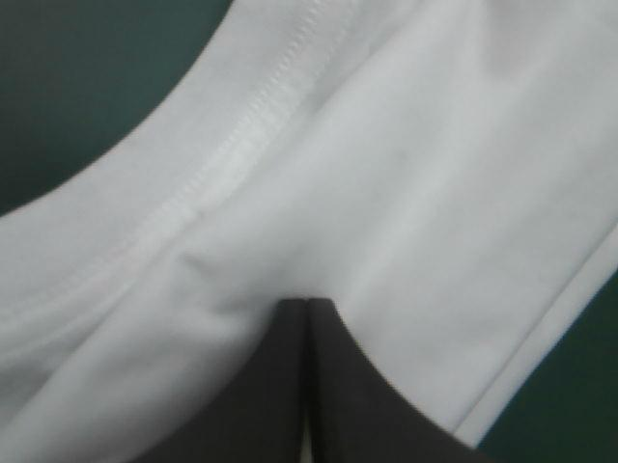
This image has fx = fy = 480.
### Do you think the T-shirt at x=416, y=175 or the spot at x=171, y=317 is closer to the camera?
spot at x=171, y=317

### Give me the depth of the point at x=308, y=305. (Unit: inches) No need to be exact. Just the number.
4

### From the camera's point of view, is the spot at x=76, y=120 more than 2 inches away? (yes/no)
Yes

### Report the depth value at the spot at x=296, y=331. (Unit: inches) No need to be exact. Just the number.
4

